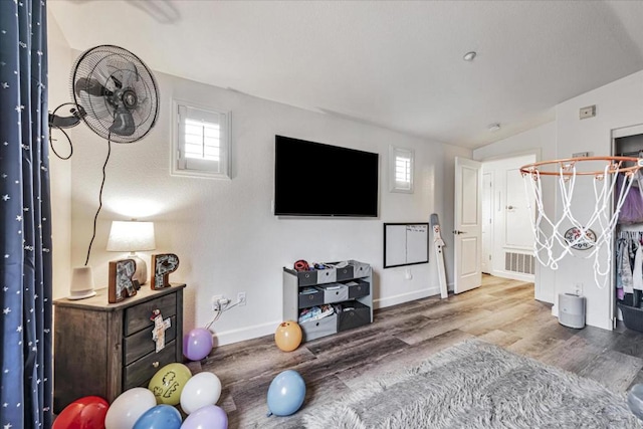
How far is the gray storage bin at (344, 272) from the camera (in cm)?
277.9
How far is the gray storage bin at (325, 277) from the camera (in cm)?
265.8
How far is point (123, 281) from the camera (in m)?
1.602
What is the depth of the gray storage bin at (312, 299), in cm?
253.3
